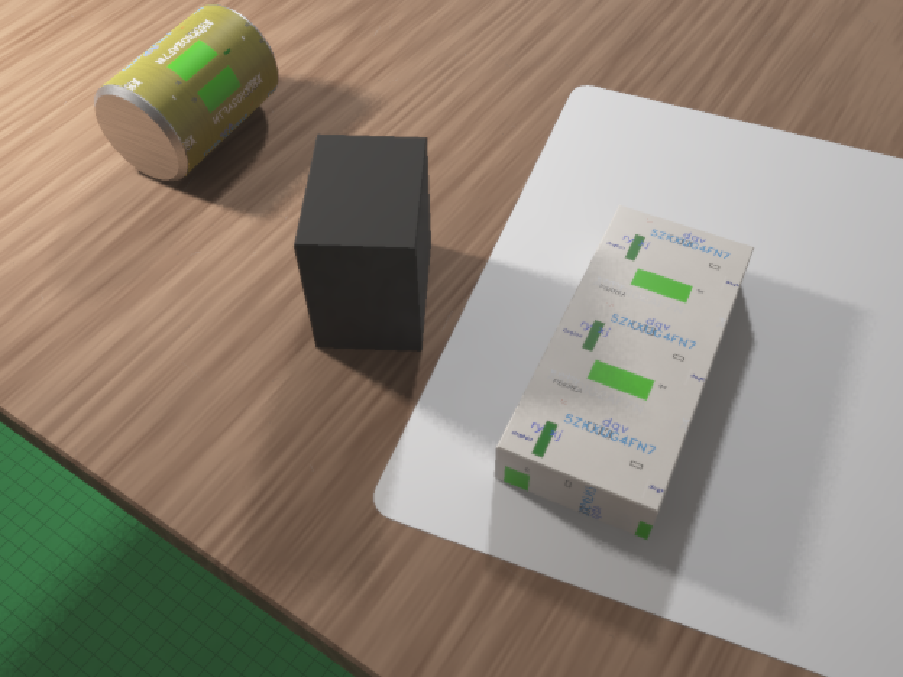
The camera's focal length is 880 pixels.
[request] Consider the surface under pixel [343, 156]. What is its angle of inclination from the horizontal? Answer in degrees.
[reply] ~0 degrees
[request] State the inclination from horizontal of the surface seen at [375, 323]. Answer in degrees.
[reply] ~90 degrees
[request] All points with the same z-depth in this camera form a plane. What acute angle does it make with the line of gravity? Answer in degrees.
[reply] ~53 degrees
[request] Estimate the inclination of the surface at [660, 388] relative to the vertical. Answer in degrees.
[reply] ~90 degrees
